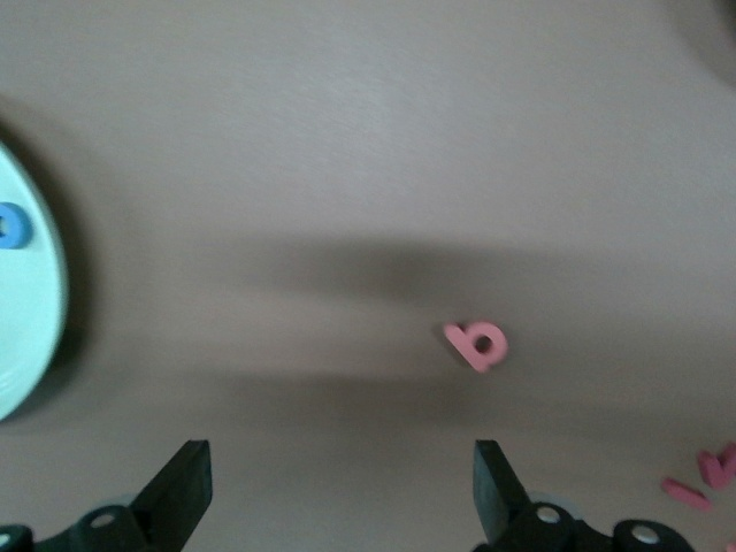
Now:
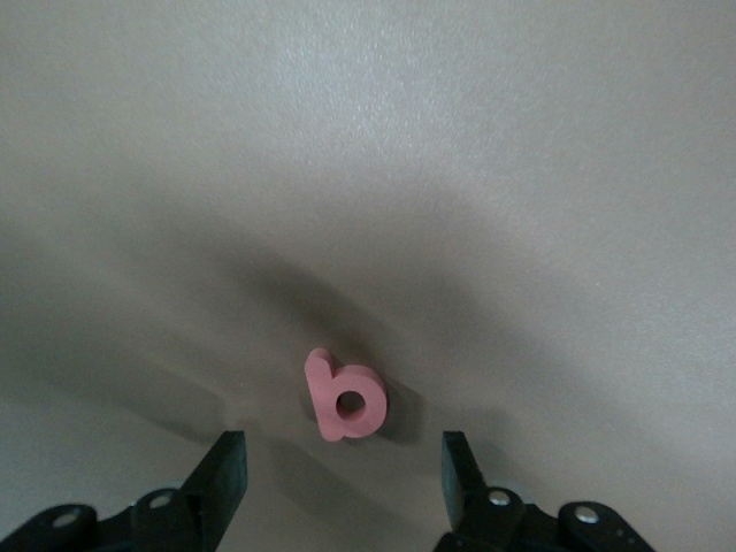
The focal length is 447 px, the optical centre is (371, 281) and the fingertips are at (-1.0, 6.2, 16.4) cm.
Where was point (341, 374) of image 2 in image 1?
[470, 328]
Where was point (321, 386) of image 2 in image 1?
[460, 341]
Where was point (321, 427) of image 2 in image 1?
[470, 362]
